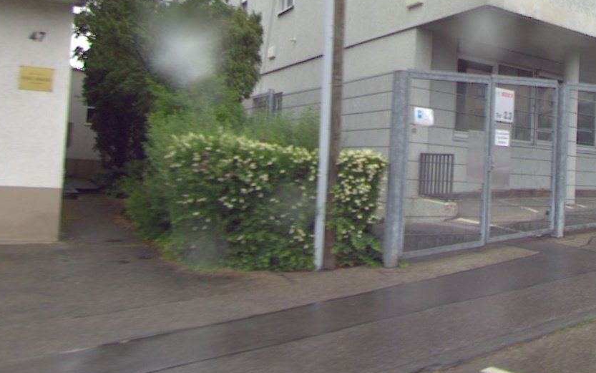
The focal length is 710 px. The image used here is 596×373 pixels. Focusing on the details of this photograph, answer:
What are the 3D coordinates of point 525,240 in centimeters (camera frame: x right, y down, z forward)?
(301, 68, 925)

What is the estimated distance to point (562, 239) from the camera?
372 inches

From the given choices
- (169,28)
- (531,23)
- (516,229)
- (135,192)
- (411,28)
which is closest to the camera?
(516,229)

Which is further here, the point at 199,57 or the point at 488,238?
the point at 199,57

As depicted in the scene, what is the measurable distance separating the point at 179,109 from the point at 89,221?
3082 mm

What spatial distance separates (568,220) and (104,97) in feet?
40.3

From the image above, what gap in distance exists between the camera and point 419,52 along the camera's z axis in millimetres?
12596

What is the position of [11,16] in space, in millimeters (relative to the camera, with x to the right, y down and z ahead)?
(-3694, -2138, 9461)

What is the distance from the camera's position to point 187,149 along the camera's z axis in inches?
318

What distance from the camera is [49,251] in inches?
353

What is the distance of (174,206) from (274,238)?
1642 millimetres

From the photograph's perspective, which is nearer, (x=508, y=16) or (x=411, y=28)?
(x=508, y=16)

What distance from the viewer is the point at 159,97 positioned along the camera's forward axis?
10.6 m

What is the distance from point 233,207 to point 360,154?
4.96 ft

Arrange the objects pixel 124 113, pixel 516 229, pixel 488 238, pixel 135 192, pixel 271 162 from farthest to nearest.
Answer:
1. pixel 124 113
2. pixel 135 192
3. pixel 516 229
4. pixel 488 238
5. pixel 271 162

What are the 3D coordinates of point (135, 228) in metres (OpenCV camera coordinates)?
(-2.48, 0.59, 11.35)

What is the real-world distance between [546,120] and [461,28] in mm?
3831

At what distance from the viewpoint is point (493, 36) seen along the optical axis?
13.1m

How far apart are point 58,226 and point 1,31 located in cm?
296

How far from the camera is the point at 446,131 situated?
1321cm

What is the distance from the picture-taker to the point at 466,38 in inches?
526

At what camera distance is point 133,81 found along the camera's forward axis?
15040 millimetres

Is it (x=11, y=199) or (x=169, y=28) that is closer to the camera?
(x=11, y=199)
